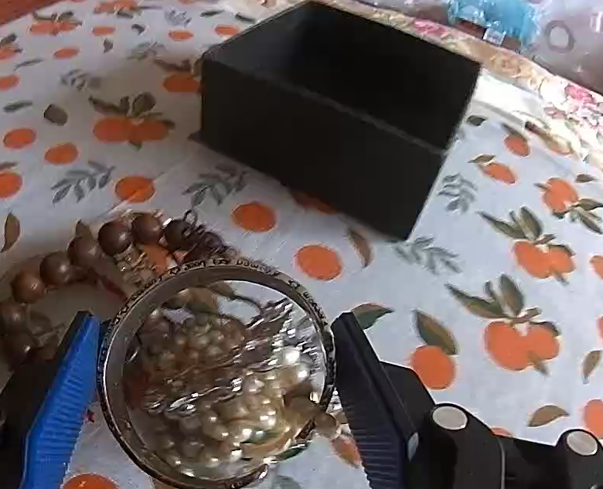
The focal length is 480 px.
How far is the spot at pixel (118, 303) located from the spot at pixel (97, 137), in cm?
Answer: Around 11.9 centimetres, point to point.
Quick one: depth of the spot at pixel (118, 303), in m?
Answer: 0.184 metres, roughly.
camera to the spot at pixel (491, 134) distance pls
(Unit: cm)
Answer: That's 32.8 centimetres.
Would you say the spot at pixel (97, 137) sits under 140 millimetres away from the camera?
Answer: no
